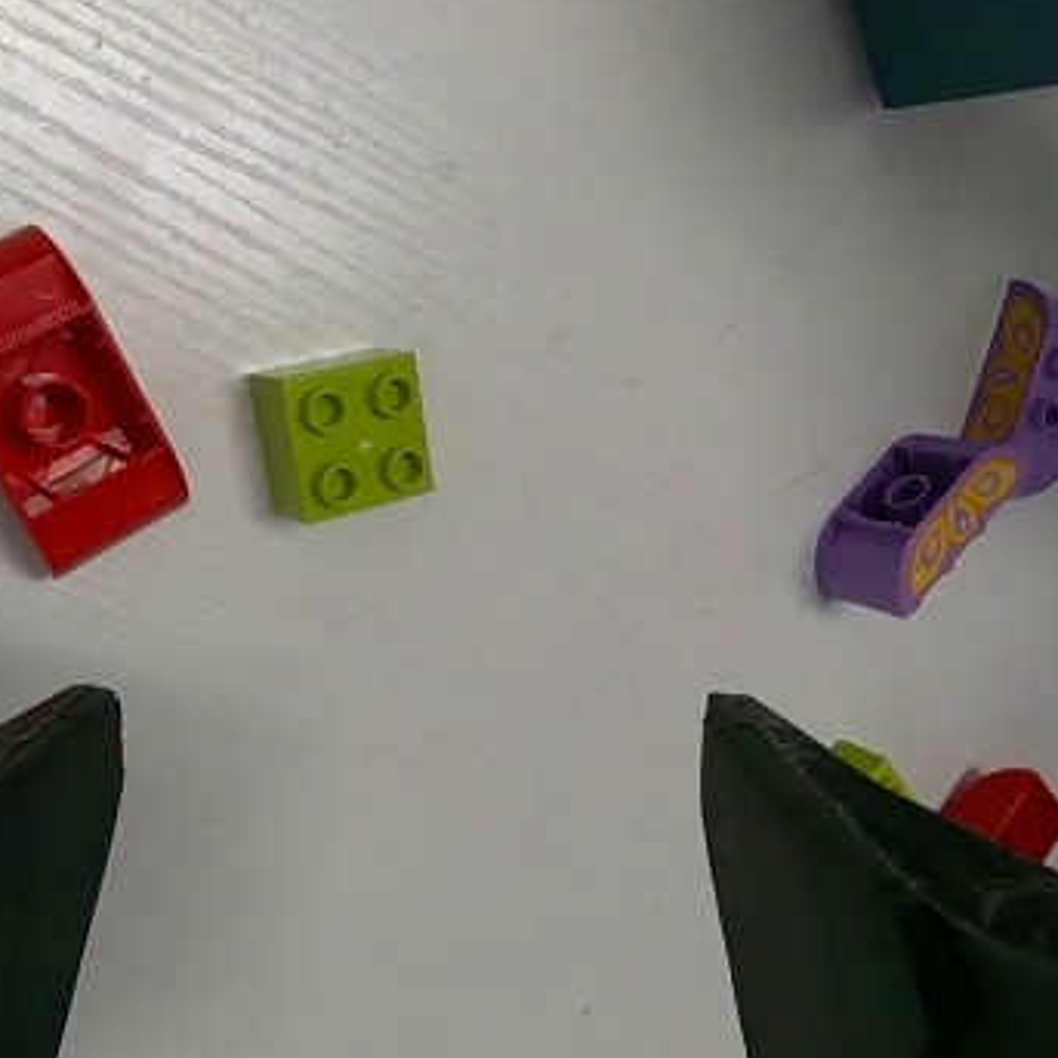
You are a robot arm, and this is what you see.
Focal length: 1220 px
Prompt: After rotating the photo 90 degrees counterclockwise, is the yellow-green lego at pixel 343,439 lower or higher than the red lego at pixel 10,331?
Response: higher

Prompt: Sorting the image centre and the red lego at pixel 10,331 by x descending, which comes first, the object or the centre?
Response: the centre

